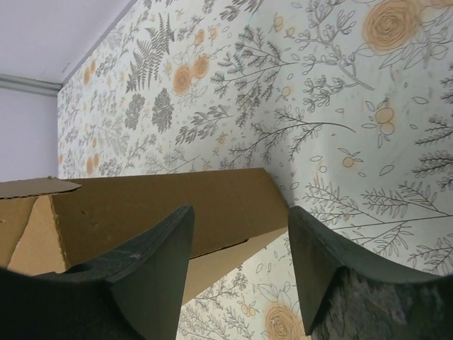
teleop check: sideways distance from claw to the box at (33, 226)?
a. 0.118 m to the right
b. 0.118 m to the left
b
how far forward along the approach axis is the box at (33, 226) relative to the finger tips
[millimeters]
6 mm
